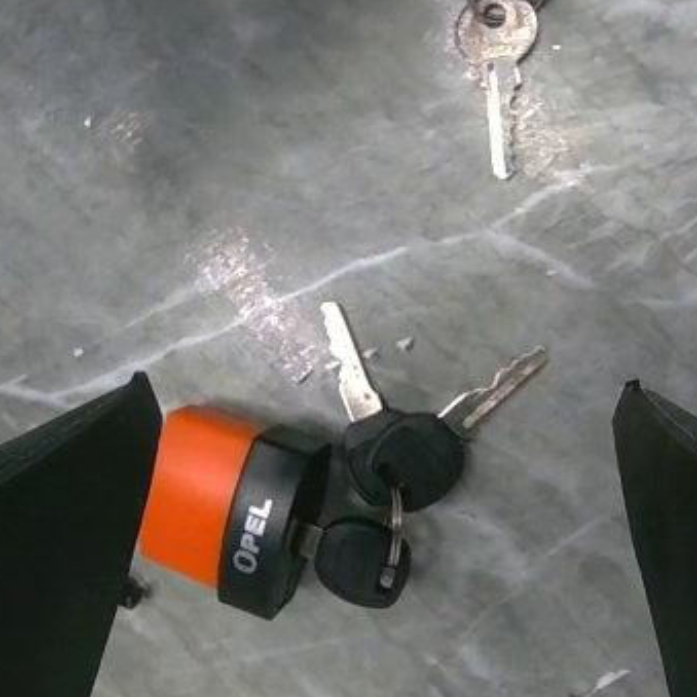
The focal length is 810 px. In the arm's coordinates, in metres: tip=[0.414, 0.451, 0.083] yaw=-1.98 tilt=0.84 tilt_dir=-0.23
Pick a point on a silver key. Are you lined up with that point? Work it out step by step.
Silver key: at (471, 406)
Spot straight below the gripper: (440, 364)
Offset right in the image: about 0.008 m
Offset up in the image: about -0.011 m
Image right, in the arm's axes = (cos(yaw), sin(yaw)) = (cos(-1.98), sin(-1.98)) = (-0.398, -0.917)
Image up, in the arm's axes = (-sin(yaw), cos(yaw)) = (0.917, -0.398)
Move = offset right * image right + offset up * image up = 0.008 * (-0.398, -0.917) + (-0.011) * (0.917, -0.398) = (-0.013, -0.003) m
New position = tip + move = (0.414, 0.451) + (-0.013, -0.003) = (0.401, 0.448) m
Length of the move = sqrt((-0.013)^2 + (-0.003)^2) = 0.013 m
Lined up (within 0.02 m)? 0.013 < 0.02, so yes
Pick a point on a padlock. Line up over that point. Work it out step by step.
Padlock: at (239, 488)
Spot straight below the gripper: (440, 364)
Offset right in the image: about -0.045 m
Offset up in the image: about -0.029 m
Image right, in the arm's axes = (cos(yaw), sin(yaw)) = (cos(-1.98), sin(-1.98)) = (-0.398, -0.917)
Image up, in the arm's axes = (-sin(yaw), cos(yaw)) = (0.917, -0.398)
Move = offset right * image right + offset up * image up = -0.045 * (-0.398, -0.917) + (-0.029) * (0.917, -0.398) = (-0.009, 0.053) m
New position = tip + move = (0.414, 0.451) + (-0.009, 0.053) = (0.405, 0.504) m
Length of the move = sqrt((-0.009)^2 + 0.053^2) = 0.054 m
Already lined up (within 0.02 m)? 0.054 >= 0.02, so no
